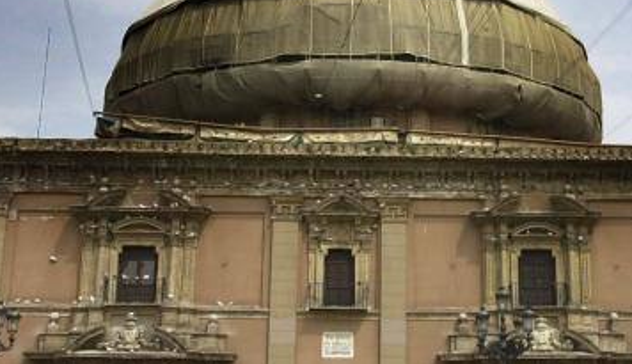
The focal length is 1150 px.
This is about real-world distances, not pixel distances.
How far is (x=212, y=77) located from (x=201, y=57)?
2.77 feet

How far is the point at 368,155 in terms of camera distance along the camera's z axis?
28.3 m

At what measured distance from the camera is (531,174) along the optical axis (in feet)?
93.1

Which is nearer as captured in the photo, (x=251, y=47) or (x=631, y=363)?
(x=631, y=363)

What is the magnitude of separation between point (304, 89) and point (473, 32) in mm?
5167

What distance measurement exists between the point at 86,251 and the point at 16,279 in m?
1.74

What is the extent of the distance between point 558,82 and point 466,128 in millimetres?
3608

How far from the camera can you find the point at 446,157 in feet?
92.5

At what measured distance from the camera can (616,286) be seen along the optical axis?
2776cm

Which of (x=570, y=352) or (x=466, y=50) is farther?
(x=466, y=50)

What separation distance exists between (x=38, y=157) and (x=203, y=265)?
4.82 meters

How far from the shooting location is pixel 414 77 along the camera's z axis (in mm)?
31316

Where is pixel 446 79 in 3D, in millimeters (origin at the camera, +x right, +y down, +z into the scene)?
(3606, -2848, 31488)

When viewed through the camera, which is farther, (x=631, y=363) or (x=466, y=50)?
(x=466, y=50)

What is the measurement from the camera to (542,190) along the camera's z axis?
2834 cm

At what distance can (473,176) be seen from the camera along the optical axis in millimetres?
28455

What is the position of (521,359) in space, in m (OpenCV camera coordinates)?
(4.83, 4.18, 26.80)

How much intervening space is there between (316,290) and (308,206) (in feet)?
6.81

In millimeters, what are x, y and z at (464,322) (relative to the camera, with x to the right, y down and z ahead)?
(3564, 3371, 27444)

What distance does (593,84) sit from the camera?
35868 mm

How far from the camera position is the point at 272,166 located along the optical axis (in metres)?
28.4
